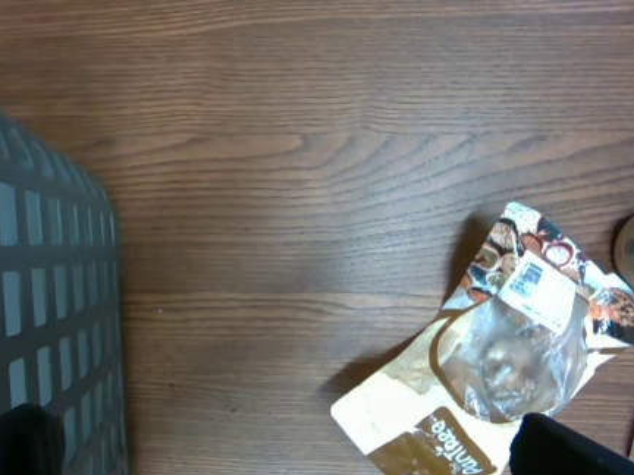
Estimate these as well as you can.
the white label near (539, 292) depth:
319 millimeters
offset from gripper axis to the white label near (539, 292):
right: 173 millimeters; down: 84 millimeters
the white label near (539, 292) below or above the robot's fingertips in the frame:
above
